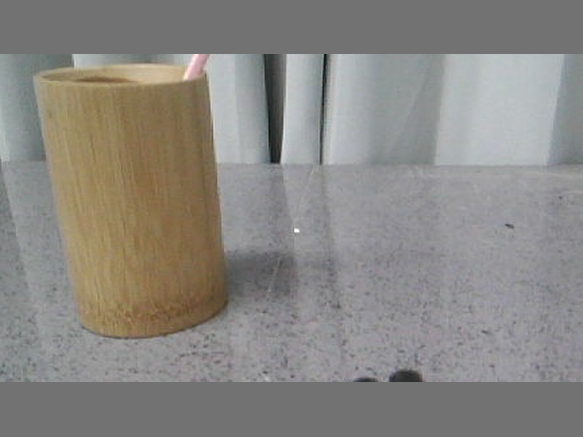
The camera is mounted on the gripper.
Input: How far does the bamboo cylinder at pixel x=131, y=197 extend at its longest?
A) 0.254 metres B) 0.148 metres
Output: B) 0.148 metres
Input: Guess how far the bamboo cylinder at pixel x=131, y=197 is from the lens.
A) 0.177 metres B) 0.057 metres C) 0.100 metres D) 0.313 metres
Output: D) 0.313 metres
